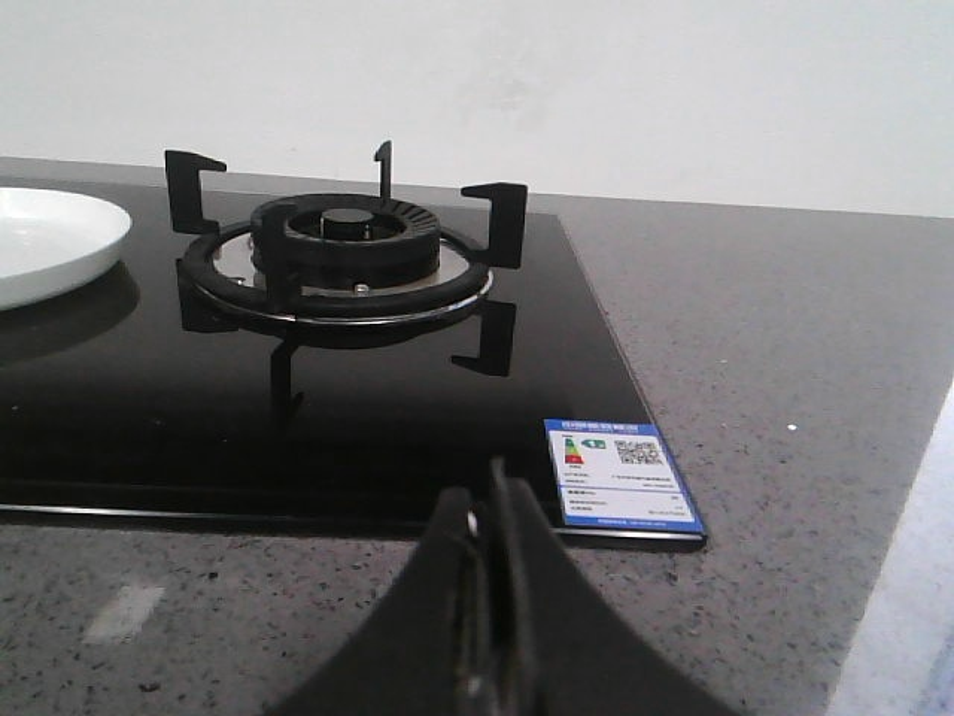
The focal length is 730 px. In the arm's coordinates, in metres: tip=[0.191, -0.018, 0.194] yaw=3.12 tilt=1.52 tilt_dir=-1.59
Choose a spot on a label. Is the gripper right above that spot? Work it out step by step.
Label: pixel (625, 475)
Spot straight below the gripper: below the picture
Gap right in the picture ≈ 0.053 m
Gap up in the picture ≈ 0.129 m
Picture right, in the arm's axes = (cos(yaw), sin(yaw)) = (cos(3.12), sin(3.12)) = (-1.000, 0.022)
Picture up, in the arm's axes = (-sin(yaw), cos(yaw)) = (-0.022, -1.000)
Move = gap right × picture right + gap up × picture up = 0.053 × (-1.000, 0.022) + 0.129 × (-0.022, -1.000) = (-0.056, -0.128) m
Target = tip + move = (0.191, -0.018) + (-0.056, -0.128) = (0.135, -0.146) m
Length of the move = √((-0.056)² + (-0.128)²) = 0.140 m
Lined up (within 0.02 m)? 0.140 ≥ 0.02, so no
